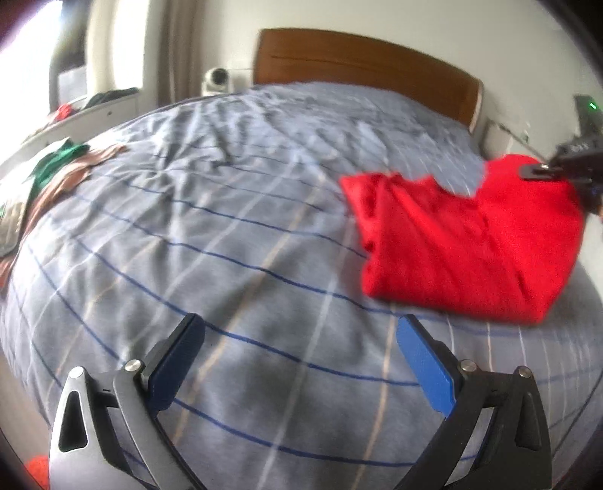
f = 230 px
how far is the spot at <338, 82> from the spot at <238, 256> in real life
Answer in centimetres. about 170.8 centimetres
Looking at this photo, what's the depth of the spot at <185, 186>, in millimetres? about 232 millimetres
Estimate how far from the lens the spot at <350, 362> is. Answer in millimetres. about 120 millimetres
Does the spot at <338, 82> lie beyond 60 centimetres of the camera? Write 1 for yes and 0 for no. 1
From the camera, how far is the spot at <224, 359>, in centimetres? about 11.1 centimetres
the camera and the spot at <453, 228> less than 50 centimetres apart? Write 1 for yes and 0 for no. 1
